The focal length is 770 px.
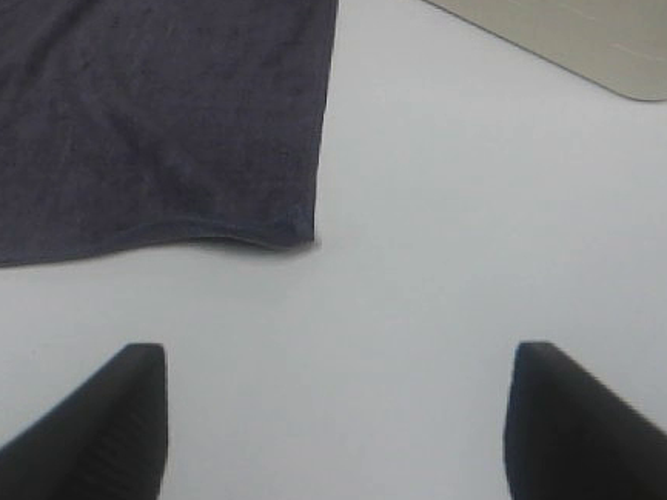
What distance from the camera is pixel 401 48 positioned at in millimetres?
554

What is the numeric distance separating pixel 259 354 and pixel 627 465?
333mm

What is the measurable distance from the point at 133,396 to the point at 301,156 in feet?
1.29

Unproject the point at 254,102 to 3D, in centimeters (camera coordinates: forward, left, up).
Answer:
(52.0, 5.4, 10.1)

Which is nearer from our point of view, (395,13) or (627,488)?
(627,488)

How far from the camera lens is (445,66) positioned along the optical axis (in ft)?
1.77

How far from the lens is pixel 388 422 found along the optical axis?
1.261ft

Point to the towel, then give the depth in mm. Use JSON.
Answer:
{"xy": [96, 88], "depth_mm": 530}

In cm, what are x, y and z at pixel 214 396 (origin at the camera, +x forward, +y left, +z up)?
(39.6, 6.0, -7.4)

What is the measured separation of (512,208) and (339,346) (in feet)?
0.45

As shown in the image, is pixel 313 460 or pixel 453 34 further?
pixel 453 34

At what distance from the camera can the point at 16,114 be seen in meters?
0.52

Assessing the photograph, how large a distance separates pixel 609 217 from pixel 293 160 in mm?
194

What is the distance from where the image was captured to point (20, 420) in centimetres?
39.2

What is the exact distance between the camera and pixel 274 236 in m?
0.44

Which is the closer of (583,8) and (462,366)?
(462,366)

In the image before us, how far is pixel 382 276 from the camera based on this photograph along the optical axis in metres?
0.43

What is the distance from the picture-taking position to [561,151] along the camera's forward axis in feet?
1.60
